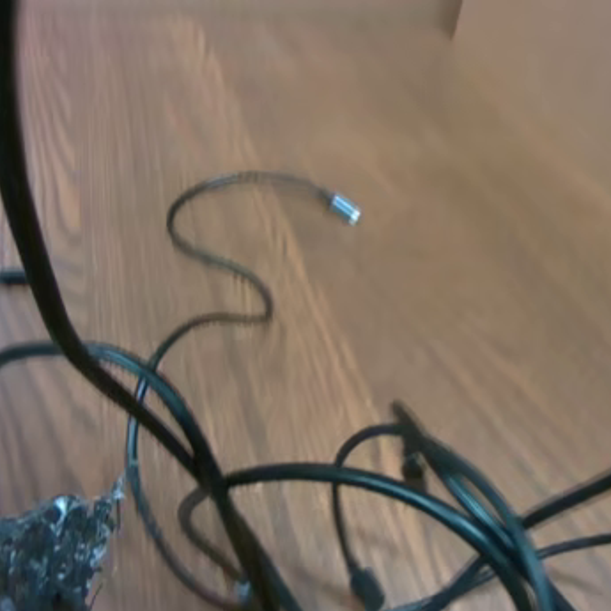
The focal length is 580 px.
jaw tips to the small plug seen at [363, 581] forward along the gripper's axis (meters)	0.14
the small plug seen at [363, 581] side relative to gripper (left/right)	left
